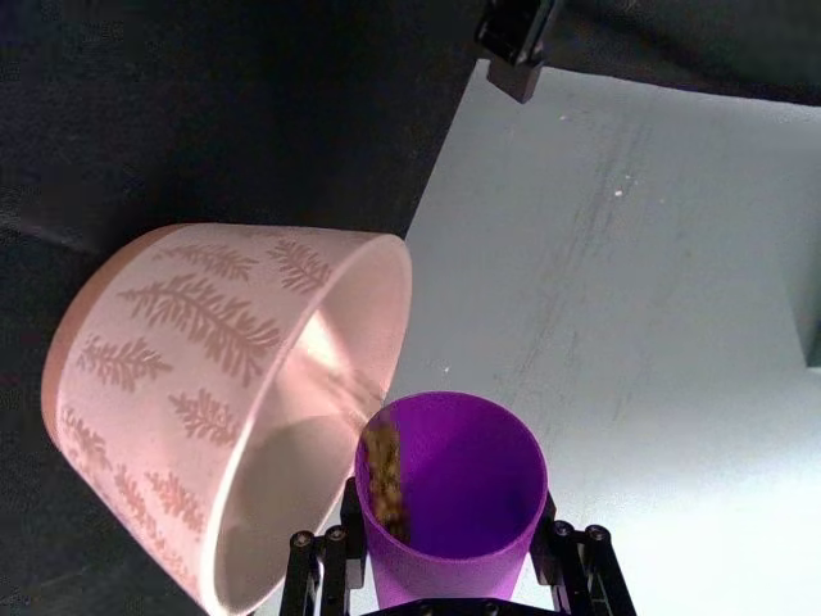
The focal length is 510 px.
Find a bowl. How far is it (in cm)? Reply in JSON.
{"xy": [181, 348], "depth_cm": 13.0}
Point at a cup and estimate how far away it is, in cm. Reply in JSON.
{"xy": [452, 479], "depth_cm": 16.5}
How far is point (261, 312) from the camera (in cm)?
12.9
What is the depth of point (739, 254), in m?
0.684
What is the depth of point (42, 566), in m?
0.184
